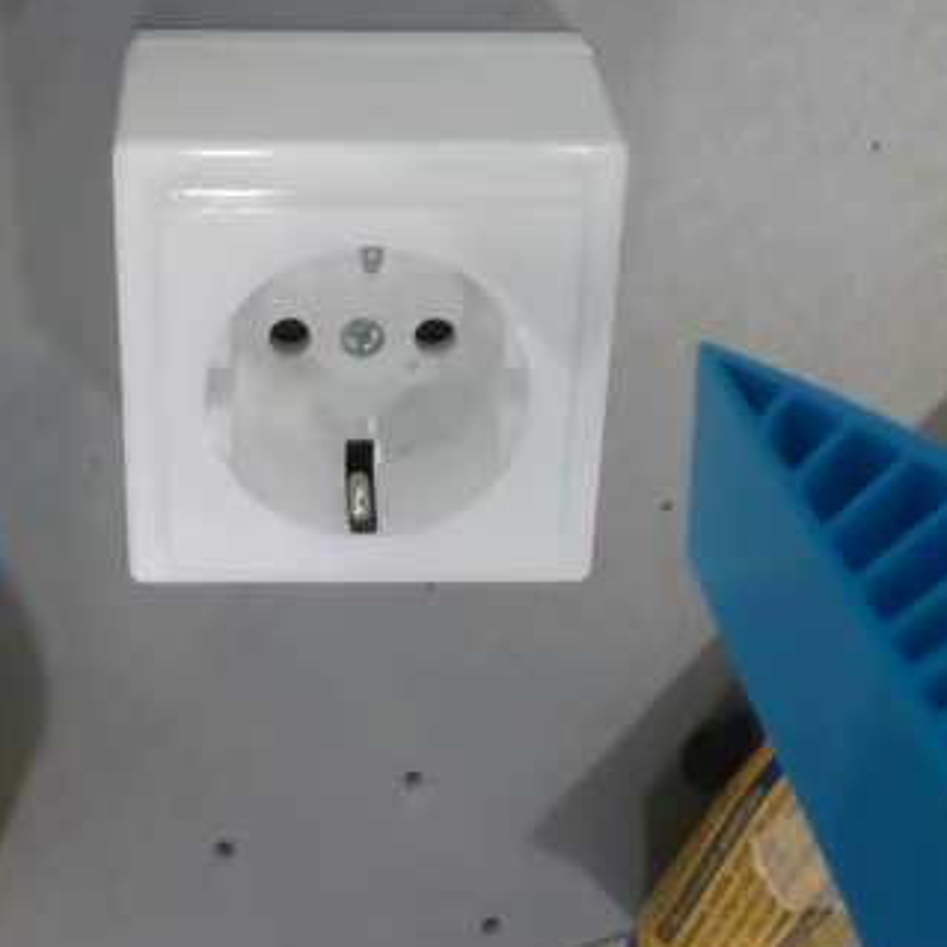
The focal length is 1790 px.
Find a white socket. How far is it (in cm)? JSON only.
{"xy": [369, 221], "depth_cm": 21.3}
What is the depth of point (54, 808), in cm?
31.1
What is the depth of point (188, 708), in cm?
30.2
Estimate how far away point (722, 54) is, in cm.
25.4
